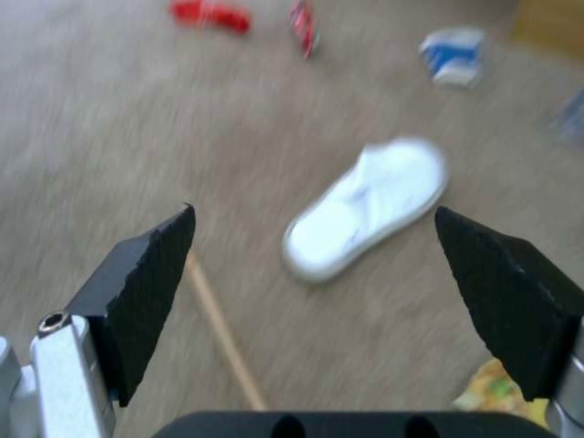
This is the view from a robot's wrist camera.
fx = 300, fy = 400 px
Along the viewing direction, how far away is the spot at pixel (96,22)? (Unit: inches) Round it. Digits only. 29
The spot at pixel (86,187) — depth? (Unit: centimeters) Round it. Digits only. 43
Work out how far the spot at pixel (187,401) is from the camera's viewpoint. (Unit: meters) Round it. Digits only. 0.28
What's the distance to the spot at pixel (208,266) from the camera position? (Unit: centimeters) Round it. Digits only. 35
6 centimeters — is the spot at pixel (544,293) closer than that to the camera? no
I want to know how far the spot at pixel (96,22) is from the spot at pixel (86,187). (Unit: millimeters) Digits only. 492
